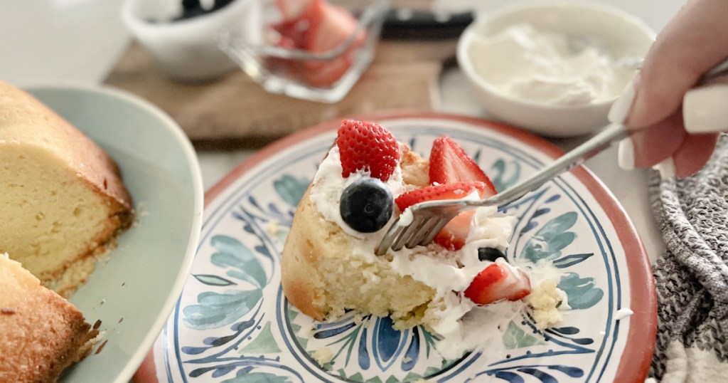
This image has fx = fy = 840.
Report the point-to-point distance between the slice of pound cake located at (402, 273) and the blueberry located at (366, 205). Report lengths in cm. -> Approx. 3.0 cm.
Length of the straight line joining the whole strawberry located at (367, 149) and the silver fork located at (452, 207), in cm? -> Approx. 4.1 cm.
What gripper opening do I need for the blueberry located at (366, 205), in cm? -> Approx. 1.9 cm.
